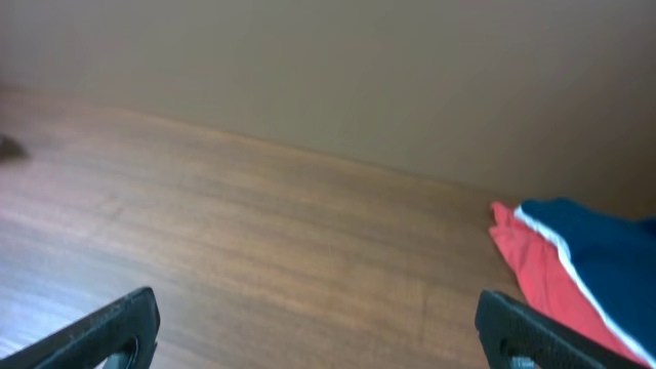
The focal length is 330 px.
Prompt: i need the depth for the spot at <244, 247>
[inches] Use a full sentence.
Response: The distance between the lens and the spot at <244, 247> is 17.7 inches.

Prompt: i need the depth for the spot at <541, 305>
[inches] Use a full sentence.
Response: The distance between the lens and the spot at <541, 305> is 16.5 inches.

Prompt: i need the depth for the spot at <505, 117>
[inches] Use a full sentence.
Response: The distance between the lens and the spot at <505, 117> is 22.8 inches.

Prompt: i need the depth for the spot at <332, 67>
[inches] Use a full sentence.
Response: The distance between the lens and the spot at <332, 67> is 23.9 inches.

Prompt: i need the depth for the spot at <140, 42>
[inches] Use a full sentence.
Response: The distance between the lens and the spot at <140, 42> is 26.6 inches.

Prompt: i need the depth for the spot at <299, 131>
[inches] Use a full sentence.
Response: The distance between the lens and the spot at <299, 131> is 27.3 inches.

